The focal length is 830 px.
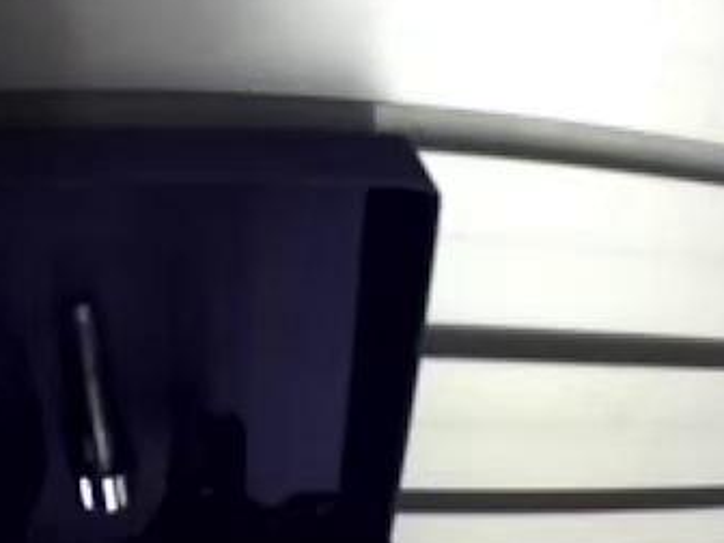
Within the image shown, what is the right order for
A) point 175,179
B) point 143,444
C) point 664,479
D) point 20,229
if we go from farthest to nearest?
point 664,479 → point 143,444 → point 20,229 → point 175,179

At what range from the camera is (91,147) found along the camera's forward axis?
5.82 inches

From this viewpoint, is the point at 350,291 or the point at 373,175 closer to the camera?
the point at 373,175

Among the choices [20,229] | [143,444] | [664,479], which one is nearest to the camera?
[20,229]

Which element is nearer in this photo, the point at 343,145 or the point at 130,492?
the point at 343,145

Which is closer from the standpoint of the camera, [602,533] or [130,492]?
[130,492]

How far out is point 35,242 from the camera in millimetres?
161

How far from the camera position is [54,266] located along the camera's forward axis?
0.537 feet

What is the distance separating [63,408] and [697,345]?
0.520ft

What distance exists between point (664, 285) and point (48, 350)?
0.472ft

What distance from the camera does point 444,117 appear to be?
0.170 meters

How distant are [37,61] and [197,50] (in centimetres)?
3.2

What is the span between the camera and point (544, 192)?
0.581 ft

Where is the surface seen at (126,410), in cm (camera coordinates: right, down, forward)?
(-5.3, 3.1, 17.9)

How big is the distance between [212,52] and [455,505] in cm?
13.5

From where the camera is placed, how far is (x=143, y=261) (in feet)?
0.544

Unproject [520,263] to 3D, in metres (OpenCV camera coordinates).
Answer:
(0.036, -0.002, 0.184)

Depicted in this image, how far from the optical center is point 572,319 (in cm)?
19.2

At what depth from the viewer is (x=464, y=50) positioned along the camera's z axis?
0.528 feet

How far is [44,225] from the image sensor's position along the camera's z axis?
0.160 meters

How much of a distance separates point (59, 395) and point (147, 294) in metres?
0.034

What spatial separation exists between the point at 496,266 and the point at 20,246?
103mm

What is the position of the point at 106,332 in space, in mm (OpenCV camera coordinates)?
(-54, 13, 170)
